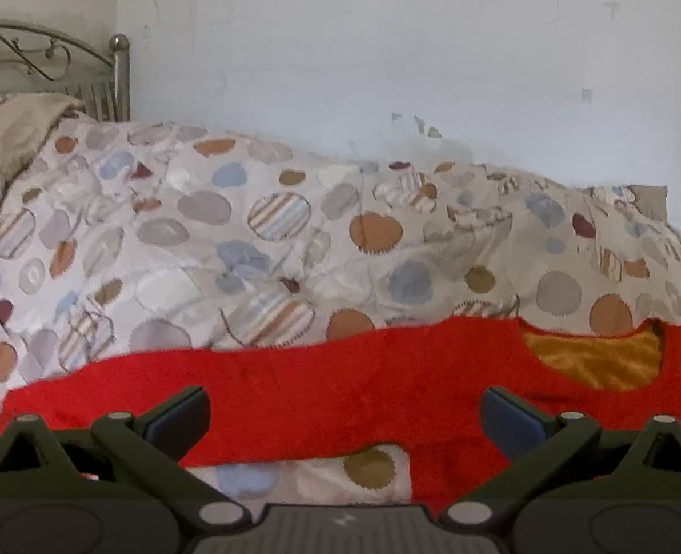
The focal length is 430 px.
Input: How far is it from the red sweater at pixel (319, 394) over to point (227, 83) (centimetres)? Leave out the unit.
Output: 136.5
Input: how far is it point (465, 511) to the patterned duvet at pixel (239, 234)
In centimetres, please. Leave out the unit.
Output: 48.1
Input: Tell me how far into the scene the red sweater at pixel (319, 394) sits, measured from the camera. In centimetres, please. Leave out the unit.
Output: 33.3
Input: Checking: how far is point (520, 311) from point (467, 219) (centimetres)? Leave out the unit.
Output: 13.5
